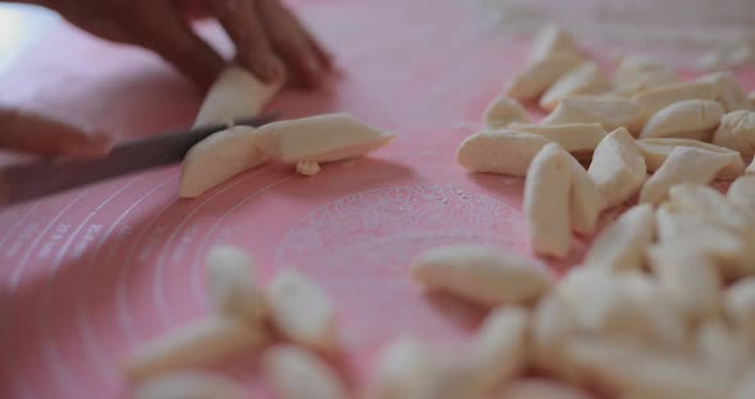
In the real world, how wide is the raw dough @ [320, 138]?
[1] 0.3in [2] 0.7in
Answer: [2]
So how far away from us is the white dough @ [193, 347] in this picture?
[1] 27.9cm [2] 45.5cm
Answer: [1]
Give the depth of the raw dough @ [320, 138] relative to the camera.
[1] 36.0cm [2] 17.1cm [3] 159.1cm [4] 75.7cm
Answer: [1]
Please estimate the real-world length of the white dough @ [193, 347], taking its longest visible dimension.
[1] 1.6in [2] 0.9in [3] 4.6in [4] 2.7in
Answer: [1]
